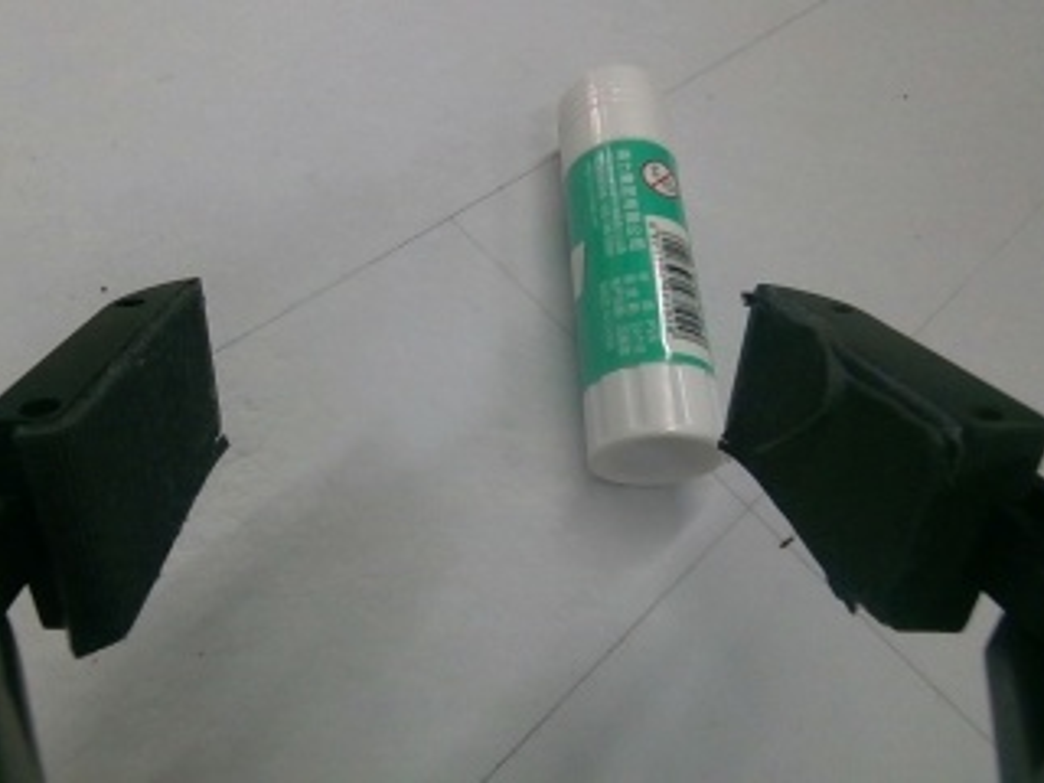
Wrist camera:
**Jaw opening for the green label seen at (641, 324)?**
2.2 cm.

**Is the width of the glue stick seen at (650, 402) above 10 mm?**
Yes.

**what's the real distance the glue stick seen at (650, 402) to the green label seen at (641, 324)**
1.6 cm.

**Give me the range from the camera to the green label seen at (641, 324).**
13.2 cm.

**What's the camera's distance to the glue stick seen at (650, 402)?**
12.4 cm.

